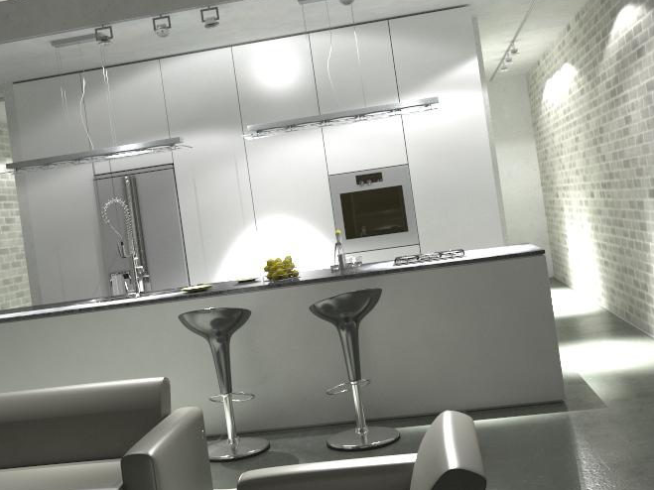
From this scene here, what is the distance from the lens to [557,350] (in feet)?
18.7

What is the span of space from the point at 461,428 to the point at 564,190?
8817 mm

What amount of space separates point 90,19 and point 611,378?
4.50 metres

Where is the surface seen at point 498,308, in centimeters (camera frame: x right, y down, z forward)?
(110, 41, 573)

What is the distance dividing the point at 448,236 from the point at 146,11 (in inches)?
124

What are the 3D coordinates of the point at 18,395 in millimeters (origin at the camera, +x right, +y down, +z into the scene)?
(-1557, 759, 4401)

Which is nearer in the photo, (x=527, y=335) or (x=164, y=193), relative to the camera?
(x=527, y=335)

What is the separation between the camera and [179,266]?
785cm

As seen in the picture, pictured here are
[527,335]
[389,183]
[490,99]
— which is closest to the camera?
[527,335]

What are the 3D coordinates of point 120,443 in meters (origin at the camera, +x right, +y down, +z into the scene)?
(-0.99, 0.96, 4.22)

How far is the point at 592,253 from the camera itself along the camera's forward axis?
9.71 m

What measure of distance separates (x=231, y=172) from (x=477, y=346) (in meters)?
3.03

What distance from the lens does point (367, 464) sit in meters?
3.02

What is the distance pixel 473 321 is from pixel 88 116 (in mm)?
4147

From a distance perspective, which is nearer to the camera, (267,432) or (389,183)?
(267,432)

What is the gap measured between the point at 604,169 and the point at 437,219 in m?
1.93

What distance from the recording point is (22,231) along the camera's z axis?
8040 mm

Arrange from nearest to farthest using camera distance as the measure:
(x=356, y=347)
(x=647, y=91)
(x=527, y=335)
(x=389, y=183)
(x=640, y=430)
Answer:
(x=640, y=430), (x=356, y=347), (x=527, y=335), (x=647, y=91), (x=389, y=183)

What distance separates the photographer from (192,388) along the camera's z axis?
5973mm

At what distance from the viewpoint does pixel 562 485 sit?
419 cm

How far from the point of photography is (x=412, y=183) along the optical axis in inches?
300

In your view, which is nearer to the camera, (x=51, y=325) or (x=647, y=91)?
(x=51, y=325)

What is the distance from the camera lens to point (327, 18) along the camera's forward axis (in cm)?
725
